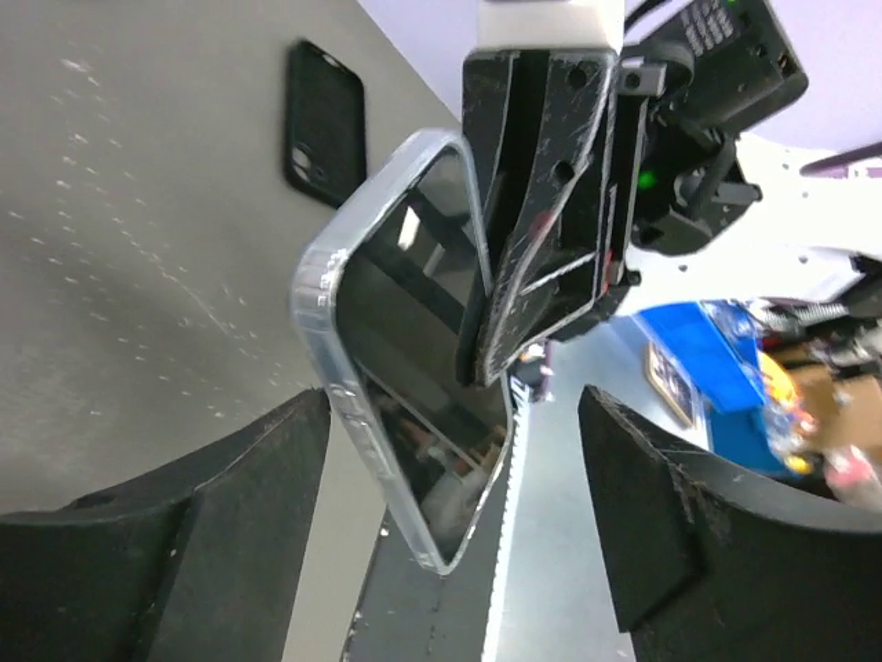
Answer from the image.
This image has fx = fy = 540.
Estimate the camera's range to the phone at pixel (387, 282).
A. 5 inches
B. 3 inches
=> A
Compared with the jaws, is the phone at pixel (387, 282) on the left or the right?
A. right
B. left
=> B
